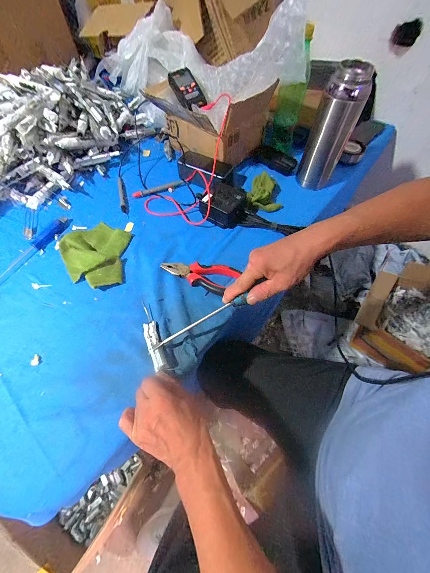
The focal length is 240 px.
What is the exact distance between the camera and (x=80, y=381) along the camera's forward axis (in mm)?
366

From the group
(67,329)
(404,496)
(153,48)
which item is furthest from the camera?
(153,48)

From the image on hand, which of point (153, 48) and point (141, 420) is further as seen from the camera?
point (153, 48)

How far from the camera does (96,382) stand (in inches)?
14.39

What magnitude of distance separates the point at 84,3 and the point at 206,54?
0.51 m

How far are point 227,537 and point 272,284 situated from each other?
271 millimetres

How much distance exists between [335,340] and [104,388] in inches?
36.63

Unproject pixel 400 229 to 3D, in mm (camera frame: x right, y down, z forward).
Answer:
(250, -76, 321)

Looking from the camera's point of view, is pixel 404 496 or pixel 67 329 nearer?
pixel 404 496

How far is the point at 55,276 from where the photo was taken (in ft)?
1.51

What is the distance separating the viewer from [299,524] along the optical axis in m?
0.42

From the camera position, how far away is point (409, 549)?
0.23 meters

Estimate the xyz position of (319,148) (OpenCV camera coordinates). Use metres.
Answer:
(0.216, -0.285, 0.493)

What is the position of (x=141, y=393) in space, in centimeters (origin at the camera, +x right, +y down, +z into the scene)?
(-9.9, 14.5, 32.2)

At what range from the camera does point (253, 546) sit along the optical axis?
0.24 metres

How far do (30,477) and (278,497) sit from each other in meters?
0.42

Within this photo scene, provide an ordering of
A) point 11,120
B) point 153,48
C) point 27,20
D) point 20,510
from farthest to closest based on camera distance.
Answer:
point 27,20 > point 153,48 > point 11,120 > point 20,510

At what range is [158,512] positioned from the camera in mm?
744

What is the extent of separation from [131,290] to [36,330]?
16.8 centimetres

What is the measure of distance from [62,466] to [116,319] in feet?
0.68

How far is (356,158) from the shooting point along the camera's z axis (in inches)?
23.49

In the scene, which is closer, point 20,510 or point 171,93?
point 20,510

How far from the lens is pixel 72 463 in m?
0.32
